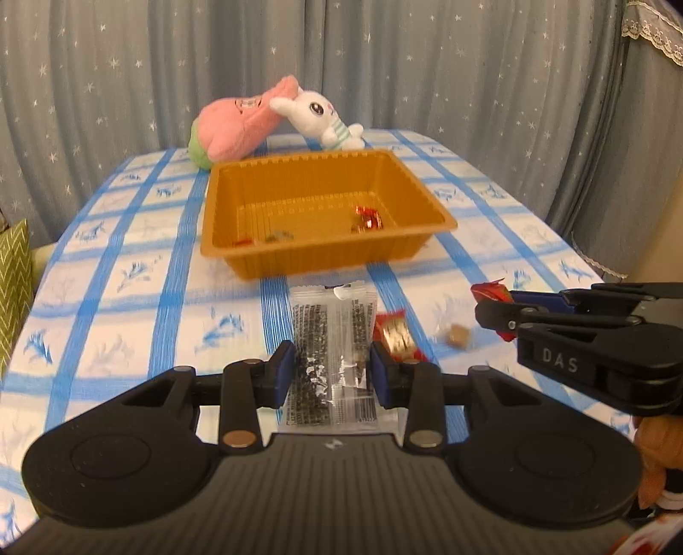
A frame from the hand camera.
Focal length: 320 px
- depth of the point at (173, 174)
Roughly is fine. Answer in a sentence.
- That's 555 millimeters.
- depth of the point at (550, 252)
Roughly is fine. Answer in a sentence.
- That's 397 millimeters.
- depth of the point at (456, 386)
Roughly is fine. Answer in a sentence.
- That's 89 millimeters.
